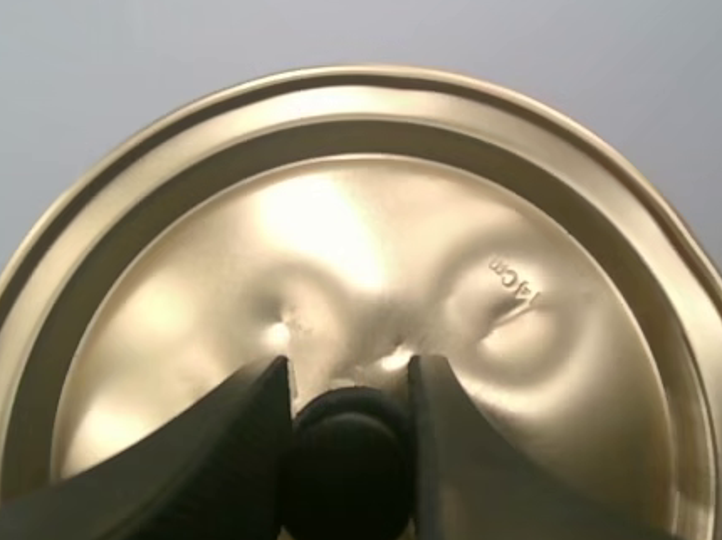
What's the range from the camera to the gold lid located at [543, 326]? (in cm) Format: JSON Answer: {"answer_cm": 14.3}
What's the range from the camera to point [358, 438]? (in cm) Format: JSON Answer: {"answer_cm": 11.8}
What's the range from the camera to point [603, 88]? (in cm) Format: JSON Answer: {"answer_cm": 43.3}
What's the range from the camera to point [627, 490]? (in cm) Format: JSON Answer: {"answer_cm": 13.7}
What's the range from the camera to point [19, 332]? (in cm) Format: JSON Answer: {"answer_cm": 15.0}
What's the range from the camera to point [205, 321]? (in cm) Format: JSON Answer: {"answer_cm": 15.1}
